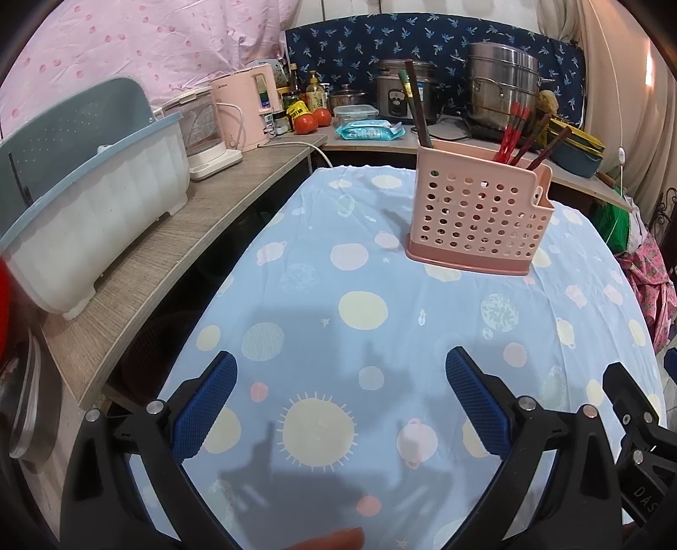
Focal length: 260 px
Work out how far the spot at pixel (x=207, y=100) is from the camera's viewpoint. Give it in cm. Number only.
49.2
Measure the spot at pixel (x=207, y=100) to the spot at pixel (x=149, y=123), straight line. Give it in cm. Number only.
19.2
What's the depth to the spot at pixel (x=141, y=154) (cm)? Number only.
27.8
I want the depth gap: how far behind the spot at pixel (x=293, y=413) is the spot at pixel (x=526, y=247) (cm)? Number only.
7.0
